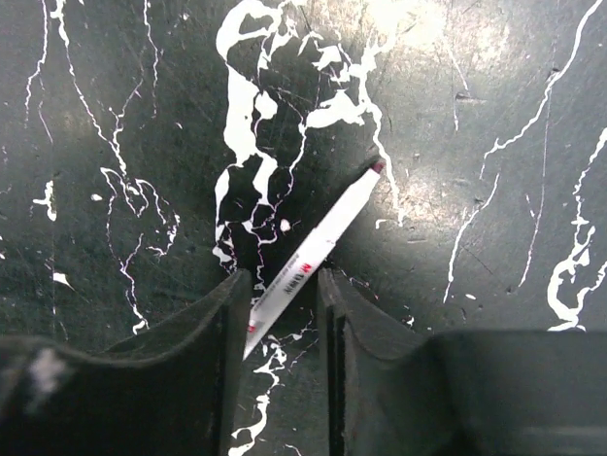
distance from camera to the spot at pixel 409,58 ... 12.0 cm.
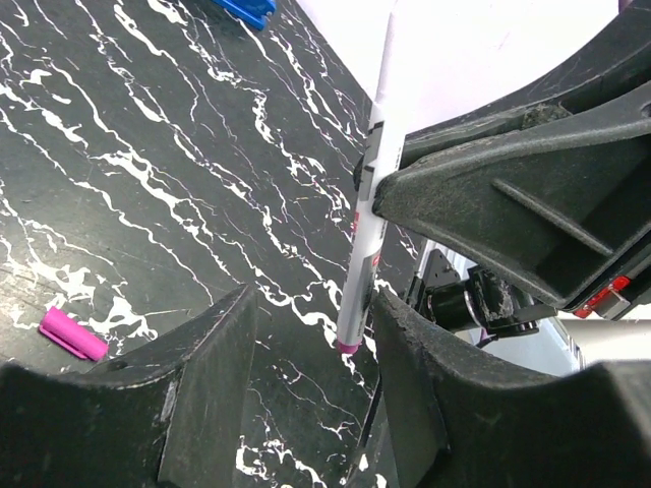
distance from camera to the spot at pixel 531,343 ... 73.5 cm.
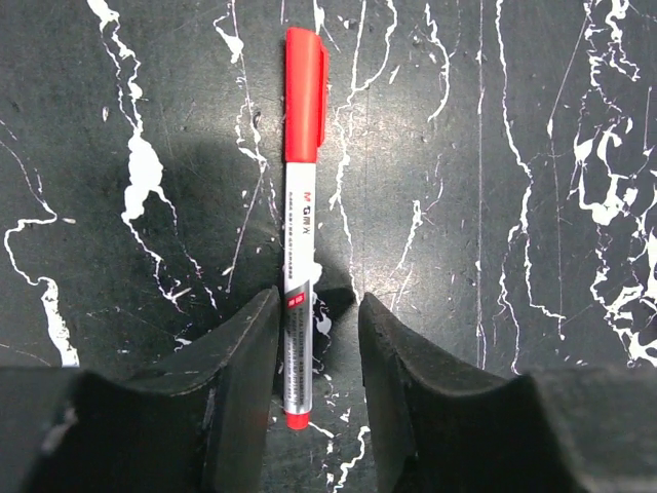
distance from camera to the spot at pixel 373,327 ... 10.6 cm.
